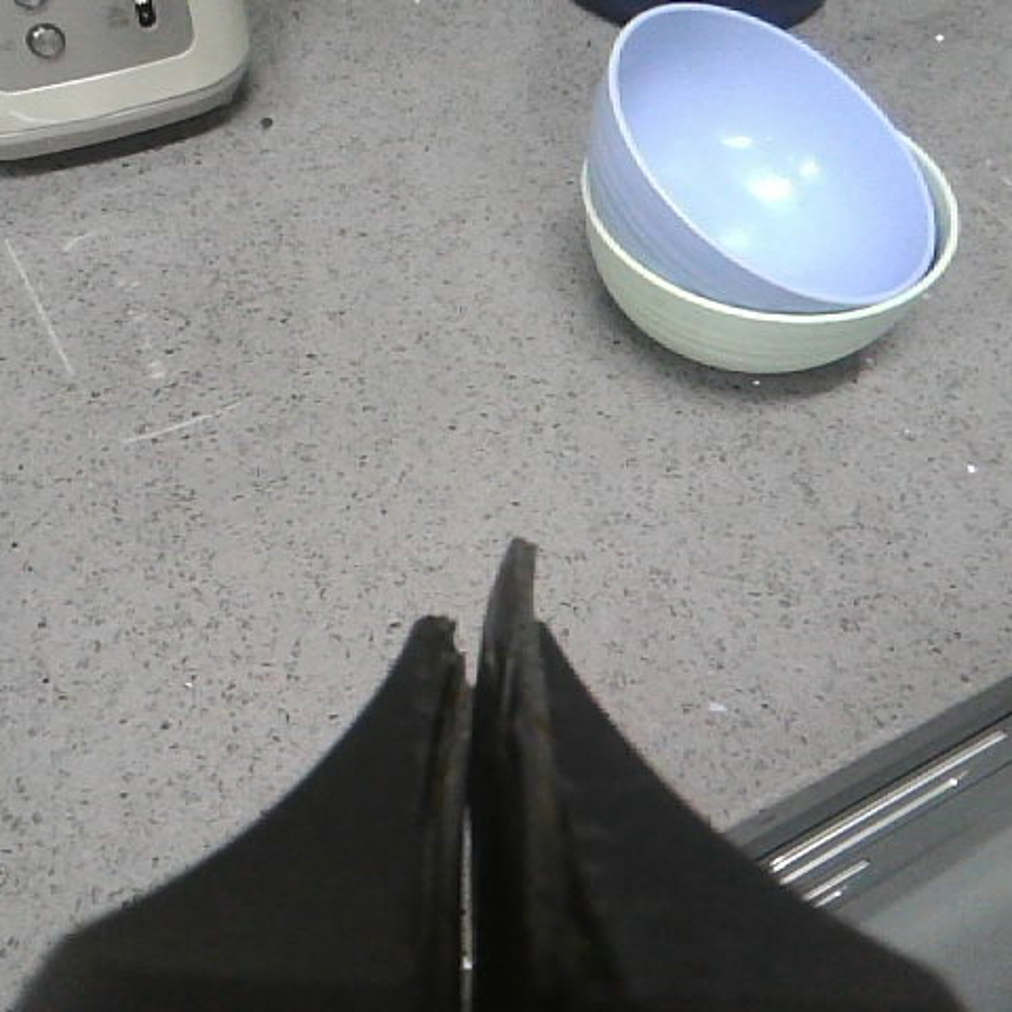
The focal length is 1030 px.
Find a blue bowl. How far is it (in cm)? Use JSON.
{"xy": [753, 178], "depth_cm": 41.7}
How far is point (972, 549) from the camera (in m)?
0.346
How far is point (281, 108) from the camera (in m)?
0.487
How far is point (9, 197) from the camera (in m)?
0.443
